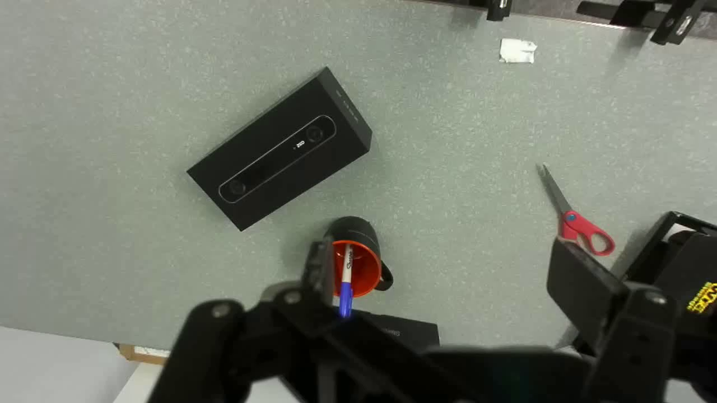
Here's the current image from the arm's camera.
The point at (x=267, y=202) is 3.0in above the table.
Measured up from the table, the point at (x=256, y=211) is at 3.0in.
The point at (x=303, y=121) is 2.9in above the table.
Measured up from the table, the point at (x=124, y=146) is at 0.0in.
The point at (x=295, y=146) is 2.9in above the table.
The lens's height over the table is 20.6in.
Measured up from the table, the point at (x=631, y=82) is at 0.0in.
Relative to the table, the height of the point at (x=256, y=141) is 2.9in.
